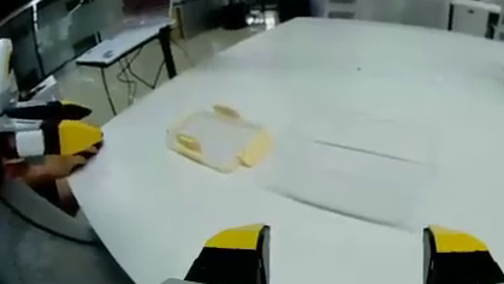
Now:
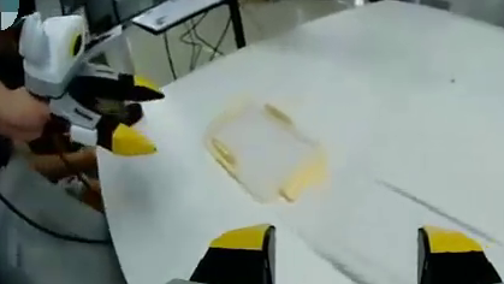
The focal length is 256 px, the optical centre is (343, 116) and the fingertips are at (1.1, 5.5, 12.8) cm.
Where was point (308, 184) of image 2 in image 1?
[261, 153]
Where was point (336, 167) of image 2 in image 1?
[280, 138]
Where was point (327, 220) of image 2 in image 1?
[282, 173]
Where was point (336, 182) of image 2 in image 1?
[282, 148]
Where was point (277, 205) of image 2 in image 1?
[239, 172]
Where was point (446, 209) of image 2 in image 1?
[377, 151]
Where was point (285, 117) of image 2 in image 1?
[232, 112]
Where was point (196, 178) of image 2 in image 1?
[167, 169]
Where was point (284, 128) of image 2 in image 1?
[232, 121]
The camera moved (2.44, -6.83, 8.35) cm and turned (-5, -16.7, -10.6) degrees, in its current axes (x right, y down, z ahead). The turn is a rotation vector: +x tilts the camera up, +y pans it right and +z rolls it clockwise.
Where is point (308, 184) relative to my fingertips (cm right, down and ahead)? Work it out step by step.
Same point in image 1: (261, 153)
Lens distortion: small
Corrected for the turn = (261, 153) rotated by (5, 16.7, 10.6) degrees = (335, 121)
Parallax in y = 121 - 184 = -63 px
Pixels from centre = 121 - 116 = 5 px
Depth = (focal length * move down - pixels from centre * move ahead) / parallax = (256 * (-6.83) - 5 * 8.35) / (-63) = (-1748.48 - 41.75) / (-63) = -1790.23 / (-63) = 28.4 cm
Right of the camera ≈ -4.1 cm
Down from the camera ≈ 7.8 cm
From the fingertips = (right, down, depth) - fingertips = (-4.1, 7.8, 28.4) - (1.1, 5.5, 12.8) = (-5.2, 2.3, 15.6) cm
Between the fingers? no
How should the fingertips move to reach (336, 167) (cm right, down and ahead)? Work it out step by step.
Same point in image 1: (280, 138)
Lens distortion: small
Corrected for the turn = (280, 138) rotated by (5, 16.7, 10.6) degrees = (355, 110)
Parallax in y = 110 - 167 = -57 px
Pixels from centre = 110 - 116 = -6 px
Depth = (focal length * move down - pixels from centre * move ahead) / parallax = (256 * (-6.83) - (-6) * 8.35) / (-57) = (-1748.48 - (-50.1)) / (-57) = -1698.38 / (-57) = 29.8 cm
Right of the camera ≈ -0.9 cm
Down from the camera ≈ 6.1 cm
From the fingertips = (right, down, depth) - fingertips = (-0.9, 6.1, 29.8) - (1.1, 5.5, 12.8) = (-2.0, 0.6, 17.0) cm
Between the fingers? no
